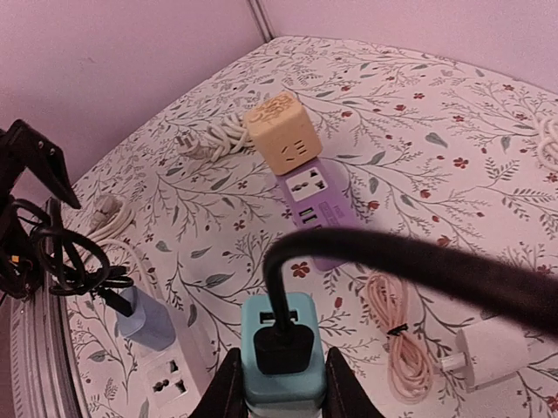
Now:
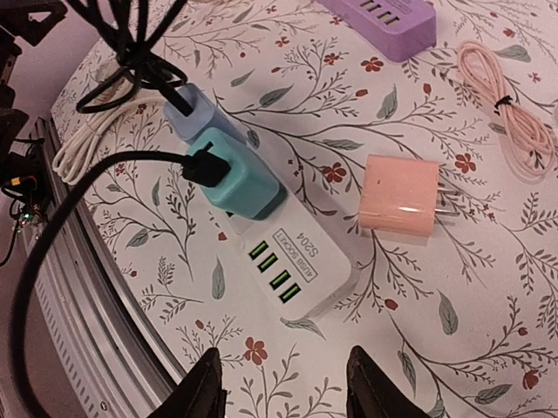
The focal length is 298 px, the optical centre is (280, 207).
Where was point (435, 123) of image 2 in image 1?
[333, 337]
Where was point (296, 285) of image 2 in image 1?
out of view
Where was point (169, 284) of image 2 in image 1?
[111, 400]
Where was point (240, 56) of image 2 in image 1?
[205, 228]
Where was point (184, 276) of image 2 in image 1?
[122, 398]
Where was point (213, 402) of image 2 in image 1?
on the gripper
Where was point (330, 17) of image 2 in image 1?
[283, 209]
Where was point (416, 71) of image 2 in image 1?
[335, 283]
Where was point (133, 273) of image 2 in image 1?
[88, 380]
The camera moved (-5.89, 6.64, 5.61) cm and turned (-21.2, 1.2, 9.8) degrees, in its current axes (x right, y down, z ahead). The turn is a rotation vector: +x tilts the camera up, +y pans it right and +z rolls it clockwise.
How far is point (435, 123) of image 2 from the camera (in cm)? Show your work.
Same point in image 1: (333, 337)
Lens distortion: too large to triangulate
Estimated depth ≈ 17.7 cm
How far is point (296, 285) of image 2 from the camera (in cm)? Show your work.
Same point in image 1: out of view, so can't triangulate
Estimated depth ≈ 15.6 cm
